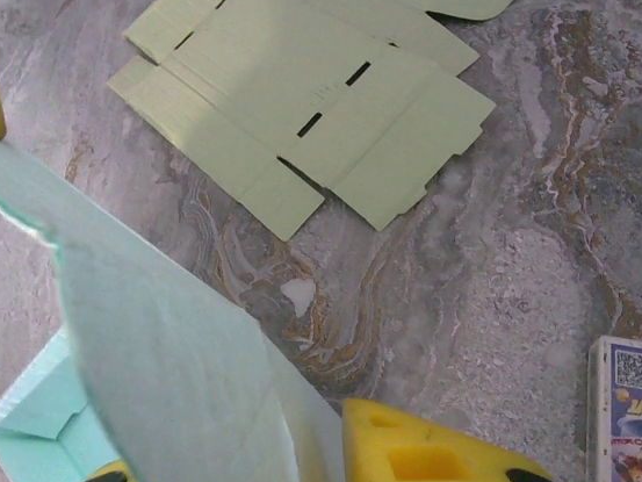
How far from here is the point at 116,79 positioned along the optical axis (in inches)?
14.30

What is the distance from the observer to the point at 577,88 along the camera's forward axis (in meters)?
0.262

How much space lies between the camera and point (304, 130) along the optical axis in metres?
0.281

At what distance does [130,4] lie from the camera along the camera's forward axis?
41.3 cm

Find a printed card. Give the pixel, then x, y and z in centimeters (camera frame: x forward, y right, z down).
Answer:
(635,431), at (16.6, 11.6, 7.0)

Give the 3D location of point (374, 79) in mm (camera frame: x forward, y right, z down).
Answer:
(280, 33, -99)

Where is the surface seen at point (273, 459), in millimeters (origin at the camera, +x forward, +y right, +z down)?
(67, -7, 33)

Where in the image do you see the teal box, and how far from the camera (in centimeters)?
[194, 344], 6.1 centimeters

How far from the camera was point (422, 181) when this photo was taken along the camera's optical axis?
0.824 feet

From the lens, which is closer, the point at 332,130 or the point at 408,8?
the point at 332,130

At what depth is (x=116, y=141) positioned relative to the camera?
332 millimetres

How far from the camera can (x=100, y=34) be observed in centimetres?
40.3

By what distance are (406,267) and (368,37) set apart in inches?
6.29

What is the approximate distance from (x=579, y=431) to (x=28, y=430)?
0.254 metres

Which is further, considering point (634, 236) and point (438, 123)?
point (438, 123)

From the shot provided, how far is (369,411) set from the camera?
84 millimetres

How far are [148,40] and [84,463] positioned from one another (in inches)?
12.17

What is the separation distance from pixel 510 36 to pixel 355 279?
188 millimetres

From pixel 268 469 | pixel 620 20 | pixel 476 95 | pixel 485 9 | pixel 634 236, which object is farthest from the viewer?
pixel 485 9
